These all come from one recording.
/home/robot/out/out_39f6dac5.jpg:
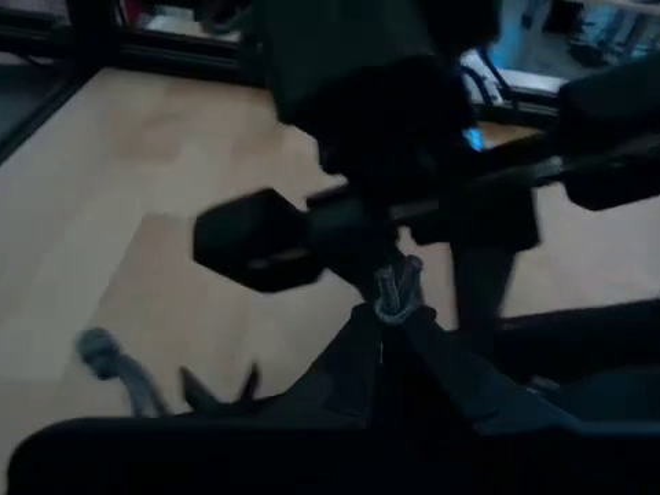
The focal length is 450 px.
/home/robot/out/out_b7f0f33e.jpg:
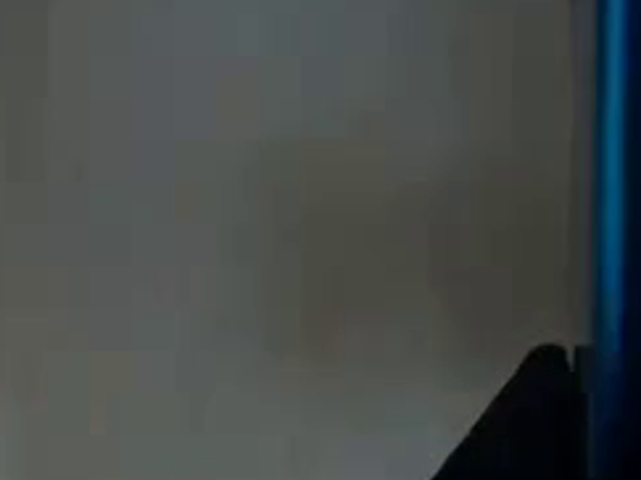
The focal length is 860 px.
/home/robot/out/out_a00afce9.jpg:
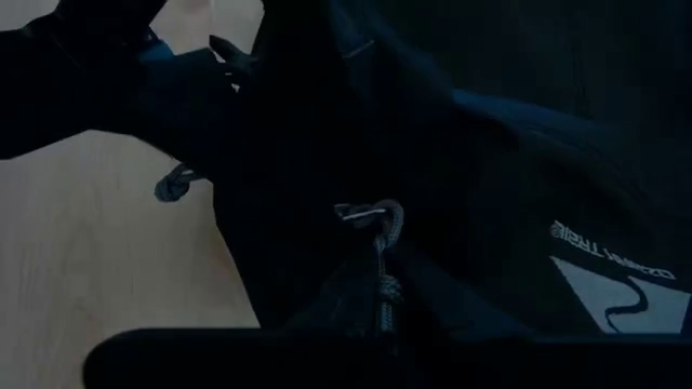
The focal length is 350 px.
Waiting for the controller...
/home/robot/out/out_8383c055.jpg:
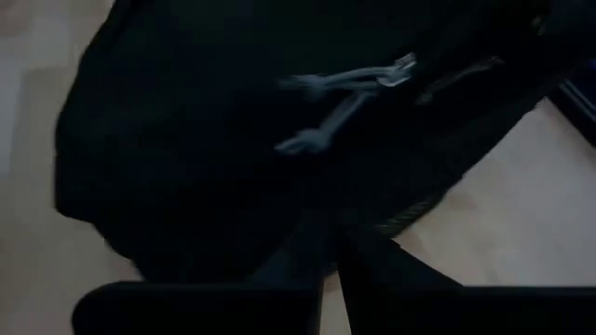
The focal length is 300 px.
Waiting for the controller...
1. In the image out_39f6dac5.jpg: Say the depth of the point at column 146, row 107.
Around 429 millimeters.
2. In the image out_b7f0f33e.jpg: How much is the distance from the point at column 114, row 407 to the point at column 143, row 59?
Best guess: 54 millimeters.
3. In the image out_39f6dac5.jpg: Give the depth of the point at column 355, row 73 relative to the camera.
118 millimeters, roughly.
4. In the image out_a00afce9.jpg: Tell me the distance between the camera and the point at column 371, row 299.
The point at column 371, row 299 sits about 69 millimeters away.
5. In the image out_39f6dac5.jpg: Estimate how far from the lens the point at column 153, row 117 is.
I'd say 418 millimeters.
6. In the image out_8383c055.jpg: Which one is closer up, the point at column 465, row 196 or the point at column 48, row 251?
I'd say the point at column 48, row 251.
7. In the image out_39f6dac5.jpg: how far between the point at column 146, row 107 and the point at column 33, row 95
100 millimeters or so.
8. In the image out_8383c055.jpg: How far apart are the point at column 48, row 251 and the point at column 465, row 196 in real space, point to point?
Close to 375 millimeters.
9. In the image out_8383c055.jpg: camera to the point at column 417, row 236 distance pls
Somewhere near 273 millimeters.
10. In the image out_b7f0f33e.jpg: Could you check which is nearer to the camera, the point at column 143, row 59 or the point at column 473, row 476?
The point at column 473, row 476.
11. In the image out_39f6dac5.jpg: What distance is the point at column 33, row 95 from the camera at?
Depth: 417 millimeters.
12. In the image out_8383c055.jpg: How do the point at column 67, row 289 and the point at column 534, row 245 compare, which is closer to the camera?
Should be the point at column 67, row 289.
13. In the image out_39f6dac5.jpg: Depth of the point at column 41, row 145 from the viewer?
Close to 365 millimeters.
